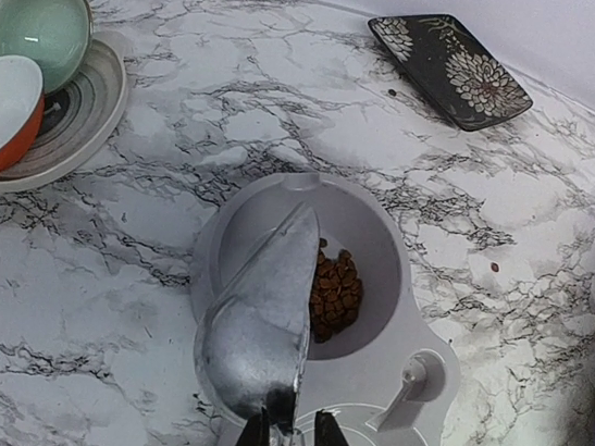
Is the spot at pixel x=364, y=26 nearer the camera than the spot at pixel x=314, y=183 is? (Y/N)
Answer:
N
I'd like to know the distance between the spot at pixel x=314, y=183 and the spot at pixel x=29, y=346. Use cm.
Answer:
24.6
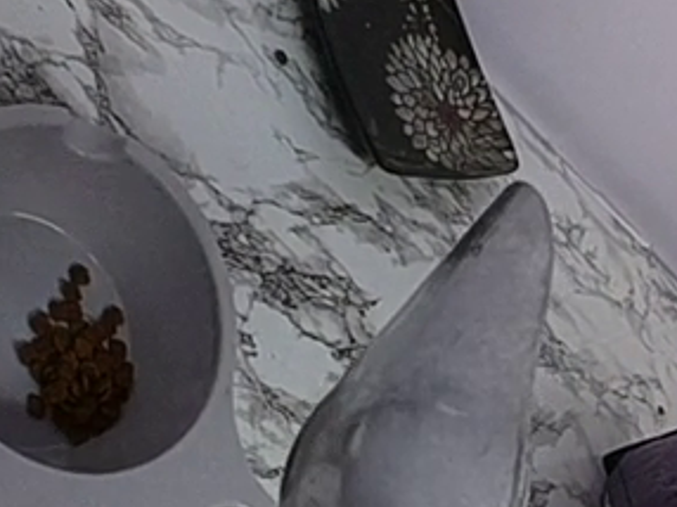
Is the spot at pixel x=408, y=444 nearer the camera than the spot at pixel x=166, y=223 is? (Y/N)
Answer:
Y
I'd like to know the distance between the spot at pixel x=649, y=321 and the spot at pixel x=408, y=444. Use cm.
Answer:
75.3
